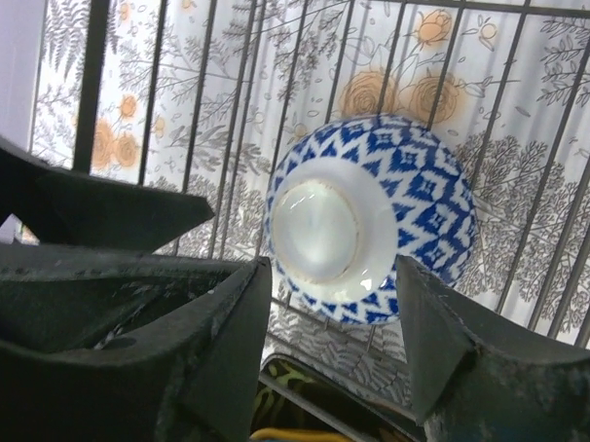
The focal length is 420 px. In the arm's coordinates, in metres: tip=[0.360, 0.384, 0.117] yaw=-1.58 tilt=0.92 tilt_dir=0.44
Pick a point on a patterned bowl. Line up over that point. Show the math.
Patterned bowl: pixel (369, 201)
Going straight down, the gripper lands at: (375, 250)
Offset right in the image ≈ -0.002 m
Offset up in the image ≈ 0.022 m
Image right, in the arm's axes = (cos(yaw), sin(yaw)) = (cos(-1.58), sin(-1.58)) = (-0.009, -1.000)
Image up, in the arm's axes = (-sin(yaw), cos(yaw)) = (1.000, -0.009)
Move = offset right × image right + offset up × image up = -0.002 × (-0.009, -1.000) + 0.022 × (1.000, -0.009) = (0.022, 0.002) m
New position = tip + move = (0.360, 0.384) + (0.022, 0.002) = (0.382, 0.386) m
Length of the move = √(0.022² + 0.002²) = 0.022 m
Lined up before the move (within 0.02 m)? 0.022 ≥ 0.02, so no
